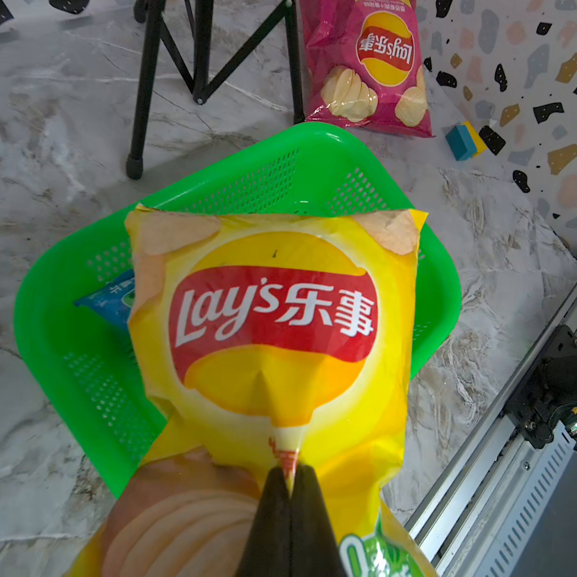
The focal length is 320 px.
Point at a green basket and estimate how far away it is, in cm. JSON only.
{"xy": [311, 171], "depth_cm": 40.1}
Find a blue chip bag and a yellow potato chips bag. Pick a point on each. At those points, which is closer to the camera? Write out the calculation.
Blue chip bag: pixel (109, 301), depth ≈ 26.3 cm
Yellow potato chips bag: pixel (269, 325), depth ≈ 10.4 cm
Comparison: 10.4 < 26.3
Closer: yellow potato chips bag
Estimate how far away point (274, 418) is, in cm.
9.2
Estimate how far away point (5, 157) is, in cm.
34.3
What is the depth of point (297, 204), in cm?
43.6
